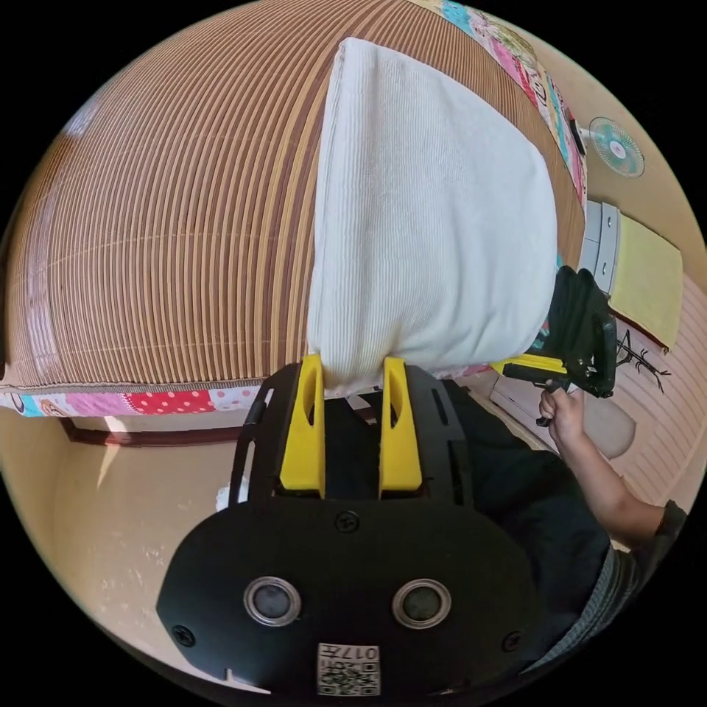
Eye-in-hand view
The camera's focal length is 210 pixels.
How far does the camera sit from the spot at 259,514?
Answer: About 45 millimeters.
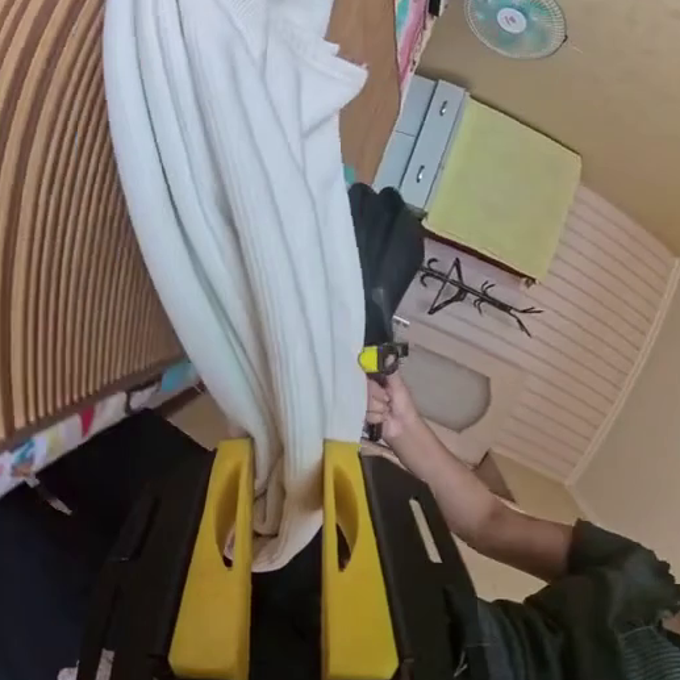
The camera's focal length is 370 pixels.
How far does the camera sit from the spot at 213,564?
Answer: About 66 millimeters.
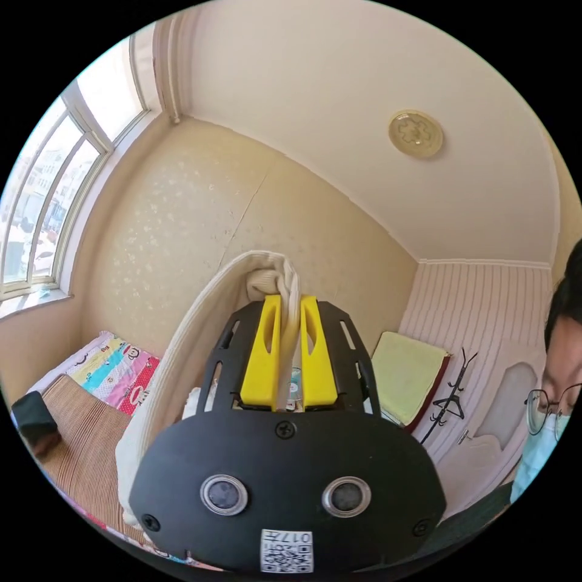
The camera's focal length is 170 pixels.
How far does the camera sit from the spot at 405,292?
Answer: About 2273 millimeters.
